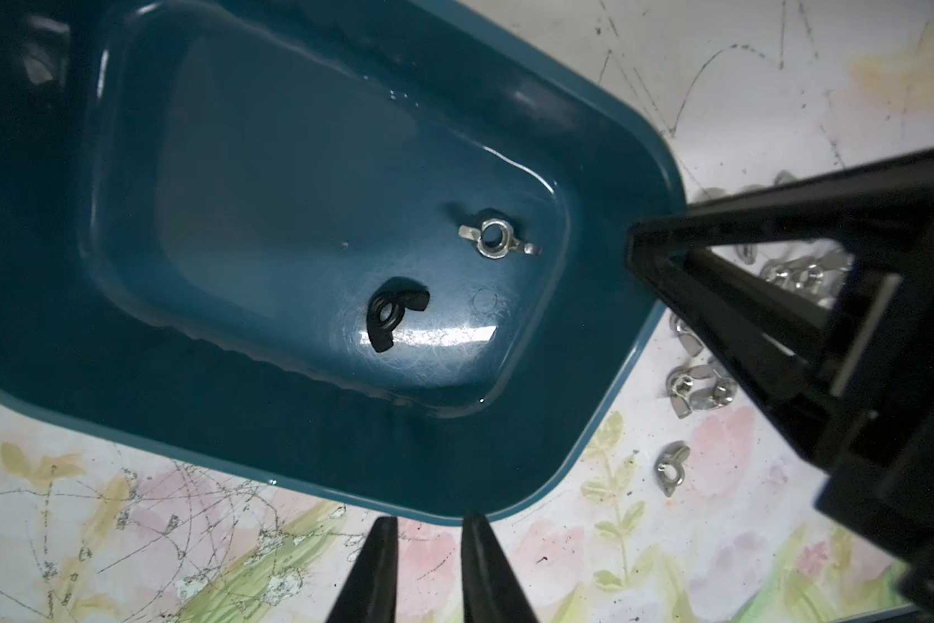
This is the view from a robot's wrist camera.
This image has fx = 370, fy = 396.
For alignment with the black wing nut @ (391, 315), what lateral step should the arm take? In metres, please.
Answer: left by 0.021 m
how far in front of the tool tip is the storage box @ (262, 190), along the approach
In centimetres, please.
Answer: 12.5 cm
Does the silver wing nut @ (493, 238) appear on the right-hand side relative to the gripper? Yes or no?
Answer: yes
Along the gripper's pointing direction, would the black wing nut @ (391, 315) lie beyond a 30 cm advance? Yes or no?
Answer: no
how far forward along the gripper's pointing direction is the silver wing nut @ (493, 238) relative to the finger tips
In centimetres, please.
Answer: 13.5 cm
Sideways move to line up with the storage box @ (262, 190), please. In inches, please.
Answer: left by 3.2 in
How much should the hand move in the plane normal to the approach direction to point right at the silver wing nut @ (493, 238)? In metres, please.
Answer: right by 0.033 m, then up by 0.037 m
